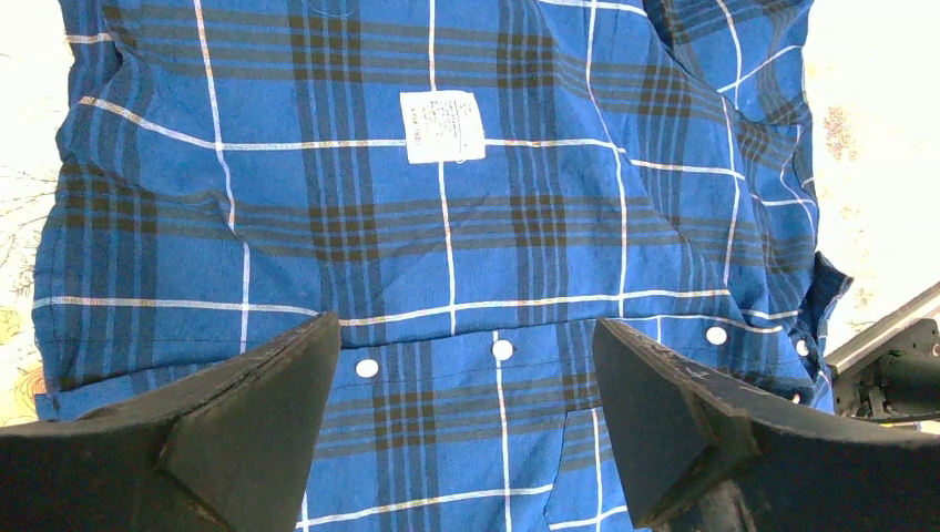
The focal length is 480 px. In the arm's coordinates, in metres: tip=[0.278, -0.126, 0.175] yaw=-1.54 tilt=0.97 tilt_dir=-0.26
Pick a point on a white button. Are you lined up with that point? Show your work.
White button: at (367, 368)
Going straight down, the gripper lands at: (373, 310)
Error right in the picture ≈ -0.002 m
Error up in the picture ≈ -0.035 m
Picture right, in the arm's axes = (cos(yaw), sin(yaw)) = (cos(-1.54), sin(-1.54)) = (0.031, -1.000)
Picture up, in the arm's axes = (-sin(yaw), cos(yaw)) = (1.000, 0.031)
Move = error right × picture right + error up × picture up = -0.002 × (0.031, -1.000) + (-0.035) × (1.000, 0.031) = (-0.035, 0.001) m
Target = tip + move = (0.278, -0.126) + (-0.035, 0.001) = (0.243, -0.125) m
Length of the move = √((-0.035)² + 0.001²) = 0.035 m
Lined up (within 0.02 m)? 0.035 ≥ 0.02, so no
